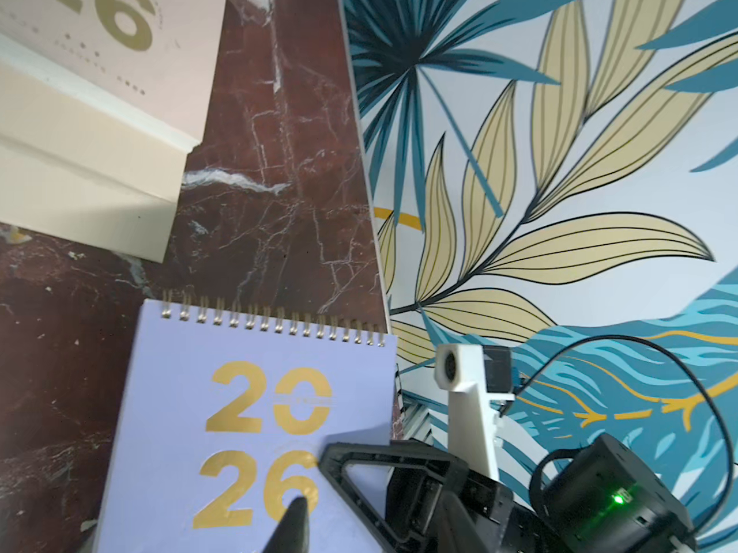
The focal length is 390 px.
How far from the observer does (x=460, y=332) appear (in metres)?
0.543

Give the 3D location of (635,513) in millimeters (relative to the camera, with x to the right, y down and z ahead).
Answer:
(156, 130, 220)

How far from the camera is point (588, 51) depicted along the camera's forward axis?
1.224 ft

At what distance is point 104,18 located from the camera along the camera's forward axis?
22.8 centimetres

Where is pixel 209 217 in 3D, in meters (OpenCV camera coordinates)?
(-0.124, -0.043, 0.305)

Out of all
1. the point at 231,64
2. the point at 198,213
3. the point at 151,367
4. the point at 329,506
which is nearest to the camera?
the point at 151,367

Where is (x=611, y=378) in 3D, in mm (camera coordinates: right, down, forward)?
(283, 112, 445)

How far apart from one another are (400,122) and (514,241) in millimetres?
201

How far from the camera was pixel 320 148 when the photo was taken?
406 mm

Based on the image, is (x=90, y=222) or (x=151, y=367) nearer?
(x=151, y=367)

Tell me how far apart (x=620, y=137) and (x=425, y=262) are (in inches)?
10.19

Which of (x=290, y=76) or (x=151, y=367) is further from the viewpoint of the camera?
(x=290, y=76)

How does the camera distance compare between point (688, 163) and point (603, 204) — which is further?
point (603, 204)

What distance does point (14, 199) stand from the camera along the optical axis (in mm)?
208

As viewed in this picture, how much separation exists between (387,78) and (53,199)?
1.286ft

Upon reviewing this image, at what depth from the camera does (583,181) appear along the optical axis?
405 millimetres

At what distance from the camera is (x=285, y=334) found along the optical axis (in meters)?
0.229

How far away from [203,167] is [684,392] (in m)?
0.514

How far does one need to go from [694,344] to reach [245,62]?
49.6 cm

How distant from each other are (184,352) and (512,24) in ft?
1.381

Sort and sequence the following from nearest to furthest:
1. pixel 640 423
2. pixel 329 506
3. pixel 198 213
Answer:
pixel 329 506, pixel 198 213, pixel 640 423

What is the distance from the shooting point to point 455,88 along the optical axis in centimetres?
45.3

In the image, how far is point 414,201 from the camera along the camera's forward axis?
1.727ft
